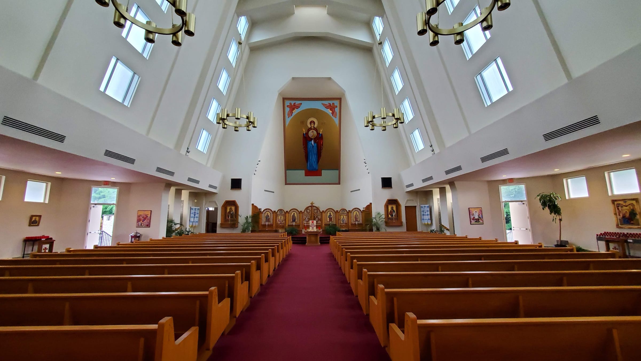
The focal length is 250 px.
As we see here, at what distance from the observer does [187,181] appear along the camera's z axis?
34.7ft

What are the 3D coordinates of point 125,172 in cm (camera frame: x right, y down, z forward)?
(-608, -25, 796)

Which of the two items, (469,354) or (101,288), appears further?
(101,288)

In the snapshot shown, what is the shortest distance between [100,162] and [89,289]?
5467 millimetres

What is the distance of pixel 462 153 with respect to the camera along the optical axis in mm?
8312

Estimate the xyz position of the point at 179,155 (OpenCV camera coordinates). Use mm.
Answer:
(-5176, -926, 9344)

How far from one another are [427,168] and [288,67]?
9164 mm

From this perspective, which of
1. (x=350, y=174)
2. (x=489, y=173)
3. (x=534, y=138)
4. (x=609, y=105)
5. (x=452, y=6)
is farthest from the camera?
(x=350, y=174)

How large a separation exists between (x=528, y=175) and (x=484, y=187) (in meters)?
1.50

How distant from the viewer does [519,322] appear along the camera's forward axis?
55.1 inches

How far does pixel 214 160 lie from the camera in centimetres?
1373

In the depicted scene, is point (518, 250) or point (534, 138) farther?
point (534, 138)

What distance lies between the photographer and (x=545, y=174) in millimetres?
9695

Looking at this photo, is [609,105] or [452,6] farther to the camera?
[452,6]

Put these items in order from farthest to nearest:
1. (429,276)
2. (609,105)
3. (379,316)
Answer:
(609,105)
(429,276)
(379,316)

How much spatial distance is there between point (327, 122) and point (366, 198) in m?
6.31

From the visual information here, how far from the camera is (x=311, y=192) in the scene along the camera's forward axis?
19.2 metres

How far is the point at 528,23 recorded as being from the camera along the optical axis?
502cm

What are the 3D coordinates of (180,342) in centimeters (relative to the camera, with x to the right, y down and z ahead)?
(-80, 93, 146)

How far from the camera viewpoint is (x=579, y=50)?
14.6 ft

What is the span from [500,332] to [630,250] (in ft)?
33.8

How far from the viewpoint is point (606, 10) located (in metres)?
3.90

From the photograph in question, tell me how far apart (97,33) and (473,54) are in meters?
8.96
